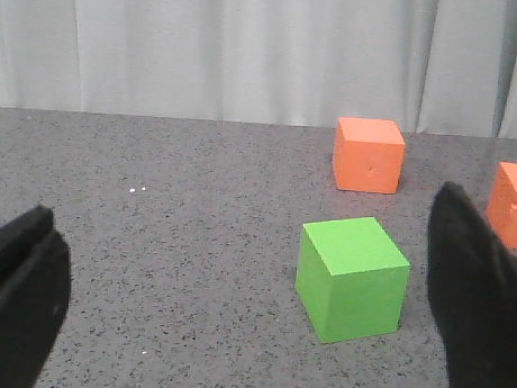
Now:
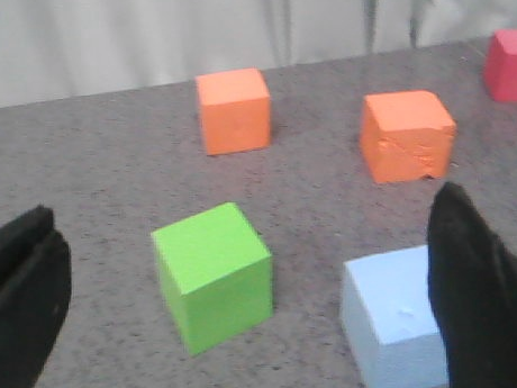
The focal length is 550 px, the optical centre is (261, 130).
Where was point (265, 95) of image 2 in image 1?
[401, 143]
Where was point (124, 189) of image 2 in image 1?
[263, 199]
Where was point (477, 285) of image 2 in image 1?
on the gripper
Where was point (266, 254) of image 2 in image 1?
[406, 263]
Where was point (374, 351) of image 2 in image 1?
hidden
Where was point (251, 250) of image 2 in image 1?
[392, 257]
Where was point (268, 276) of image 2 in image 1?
[403, 286]
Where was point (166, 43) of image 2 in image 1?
[312, 89]
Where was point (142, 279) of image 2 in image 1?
[277, 272]
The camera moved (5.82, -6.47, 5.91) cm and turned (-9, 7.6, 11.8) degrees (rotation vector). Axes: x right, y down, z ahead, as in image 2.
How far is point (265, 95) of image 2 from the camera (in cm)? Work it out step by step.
Match in image 1: (401, 143)
Lens distortion: small
Without the rotation = (401, 143) rotated by (9, -7.6, -11.8) degrees = (318, 36)
Shift in y = 36 - 95 = -59 px
Pixels from centre = 36 - 130 = -94 px
Depth = (focal length * move down - pixels from centre * move ahead) / shift = (550 * (-6.47) - (-94) * 5.91) / (-59) = (-3558.5 - (-555.54)) / (-59) = -3002.96 / (-59) = 50.9 cm
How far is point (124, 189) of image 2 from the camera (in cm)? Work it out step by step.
Match in image 1: (263, 199)
Lens distortion: small
Without the rotation = (263, 199) rotated by (9, -7.6, -11.8) degrees = (196, 119)
Shift in x = 196 - 124 = 72 px
Pixels from centre = 196 - 261 = -65 px
Depth = (focal length * move right - pixels from centre * move ahead) / shift = (550 * 5.82 - (-65) * 5.91) / 72 = (3201 - (-384.15)) / 72 = 3585.15 / 72 = 49.8 cm
